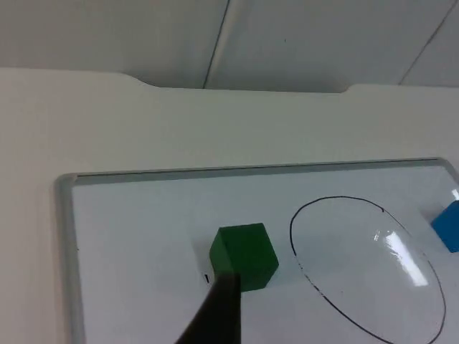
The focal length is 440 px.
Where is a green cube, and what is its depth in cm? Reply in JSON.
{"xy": [241, 250], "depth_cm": 42.0}
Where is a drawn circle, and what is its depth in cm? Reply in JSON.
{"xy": [335, 211], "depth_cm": 56.9}
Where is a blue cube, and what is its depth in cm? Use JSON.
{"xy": [445, 225], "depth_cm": 58.6}
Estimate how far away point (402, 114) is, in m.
0.801
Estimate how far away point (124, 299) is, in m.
0.412
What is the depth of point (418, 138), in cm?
75.9
